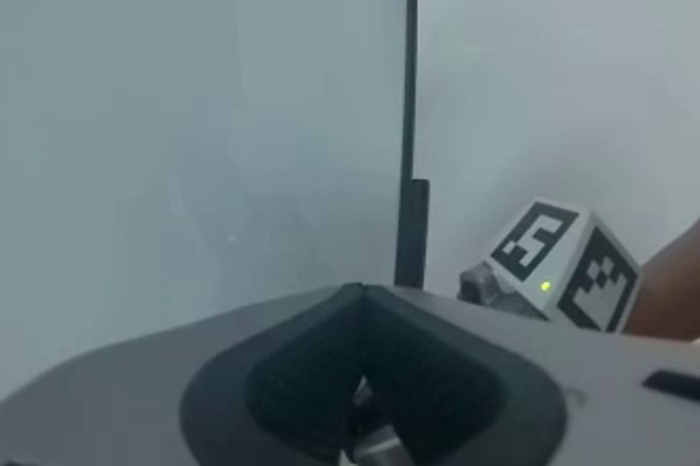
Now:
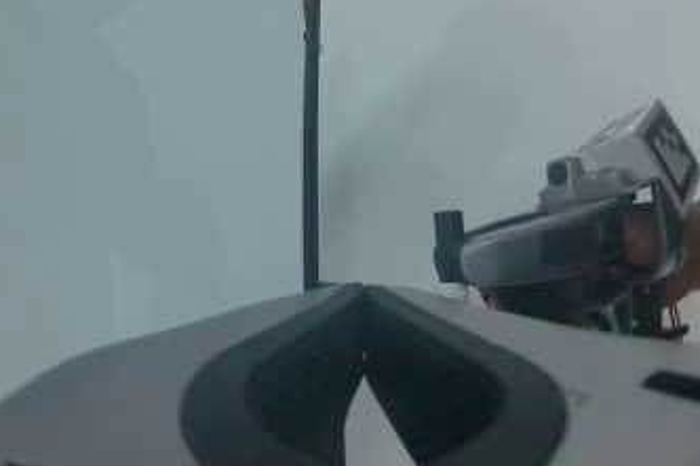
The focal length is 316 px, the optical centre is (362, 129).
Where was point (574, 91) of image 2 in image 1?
[624, 68]
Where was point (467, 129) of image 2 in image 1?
[519, 95]
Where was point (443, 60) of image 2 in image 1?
[499, 29]
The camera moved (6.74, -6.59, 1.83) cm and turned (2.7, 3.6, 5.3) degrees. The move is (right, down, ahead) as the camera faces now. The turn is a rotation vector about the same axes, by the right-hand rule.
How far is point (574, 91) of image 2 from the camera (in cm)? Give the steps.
Match in image 1: (624, 68)
Lens distortion: too large to triangulate
Estimated depth ≈ 52.1 cm
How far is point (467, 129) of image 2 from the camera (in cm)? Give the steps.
Match in image 1: (519, 95)
Lens distortion: too large to triangulate
Estimated depth ≈ 60.1 cm
